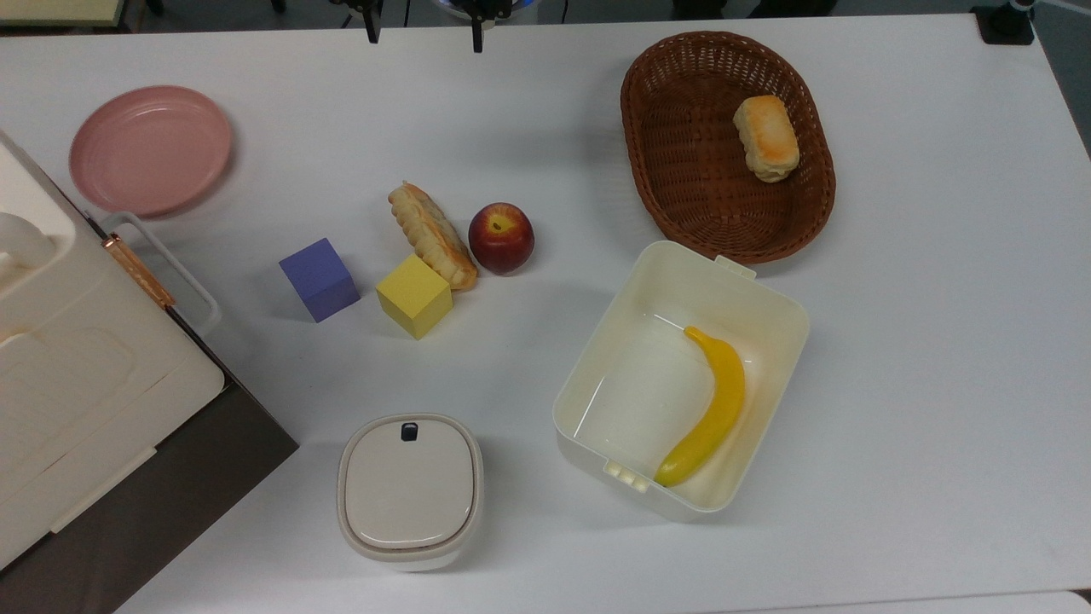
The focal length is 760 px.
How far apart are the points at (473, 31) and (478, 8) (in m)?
0.026
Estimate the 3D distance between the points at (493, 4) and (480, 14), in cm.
1.7
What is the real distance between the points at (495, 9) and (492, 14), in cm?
0.7
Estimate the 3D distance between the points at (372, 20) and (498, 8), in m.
0.114
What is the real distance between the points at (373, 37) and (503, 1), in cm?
12.8
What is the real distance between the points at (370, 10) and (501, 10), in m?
0.114
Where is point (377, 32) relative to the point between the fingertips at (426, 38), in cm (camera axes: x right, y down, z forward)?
-4.3, -0.3, -0.7
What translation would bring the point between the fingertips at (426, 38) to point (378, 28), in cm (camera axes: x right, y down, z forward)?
-4.2, -0.8, -0.4
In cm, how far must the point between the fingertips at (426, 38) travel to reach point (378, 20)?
4.4
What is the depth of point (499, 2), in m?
0.617
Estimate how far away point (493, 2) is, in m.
0.619
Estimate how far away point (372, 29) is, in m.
0.661
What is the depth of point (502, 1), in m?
0.617
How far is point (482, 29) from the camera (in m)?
0.654
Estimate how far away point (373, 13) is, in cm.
65.3
